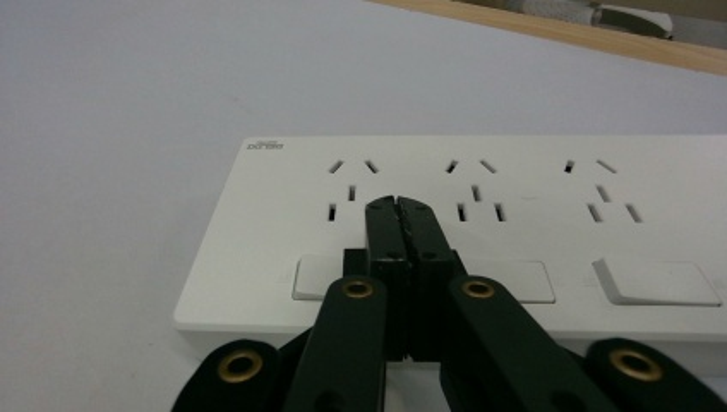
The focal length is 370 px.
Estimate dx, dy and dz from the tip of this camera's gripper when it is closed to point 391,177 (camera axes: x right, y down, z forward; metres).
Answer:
(0.002, -0.019, 0.026)

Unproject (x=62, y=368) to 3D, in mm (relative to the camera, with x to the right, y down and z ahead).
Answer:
(-96, 52, 119)

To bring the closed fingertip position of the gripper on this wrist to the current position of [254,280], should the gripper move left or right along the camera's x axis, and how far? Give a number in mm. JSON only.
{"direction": "left", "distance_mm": 41}

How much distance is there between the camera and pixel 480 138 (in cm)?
15.2

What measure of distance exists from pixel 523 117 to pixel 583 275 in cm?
12.0

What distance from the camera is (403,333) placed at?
8.0 cm

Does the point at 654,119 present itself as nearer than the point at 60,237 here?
No

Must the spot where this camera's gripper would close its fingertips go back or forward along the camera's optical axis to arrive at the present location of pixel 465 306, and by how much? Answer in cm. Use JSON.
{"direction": "back", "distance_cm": 4.6}

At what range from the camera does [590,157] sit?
5.58 inches

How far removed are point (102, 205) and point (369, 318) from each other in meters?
0.16

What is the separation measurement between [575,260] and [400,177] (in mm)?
63

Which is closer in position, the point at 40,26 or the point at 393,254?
the point at 393,254

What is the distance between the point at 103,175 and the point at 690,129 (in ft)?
0.98

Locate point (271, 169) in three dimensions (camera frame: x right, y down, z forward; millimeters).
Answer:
(-35, -15, 145)

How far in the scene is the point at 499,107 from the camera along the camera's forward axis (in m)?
0.21

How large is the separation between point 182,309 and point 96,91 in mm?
207

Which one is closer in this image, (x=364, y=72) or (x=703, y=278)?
(x=703, y=278)

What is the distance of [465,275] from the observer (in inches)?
2.93

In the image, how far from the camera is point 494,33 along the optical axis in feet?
0.91

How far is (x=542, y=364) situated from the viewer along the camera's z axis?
2.05 inches

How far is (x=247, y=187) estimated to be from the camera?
0.14m

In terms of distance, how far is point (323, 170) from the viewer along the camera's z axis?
0.466 ft

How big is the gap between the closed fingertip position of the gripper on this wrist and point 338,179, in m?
0.04

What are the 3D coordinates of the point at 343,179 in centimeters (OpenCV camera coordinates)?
(-0.7, -1.0, 13.9)

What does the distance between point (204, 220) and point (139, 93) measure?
0.13 meters

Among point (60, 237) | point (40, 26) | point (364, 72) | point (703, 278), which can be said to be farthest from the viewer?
point (40, 26)

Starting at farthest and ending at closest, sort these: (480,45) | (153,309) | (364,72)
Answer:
(480,45), (364,72), (153,309)
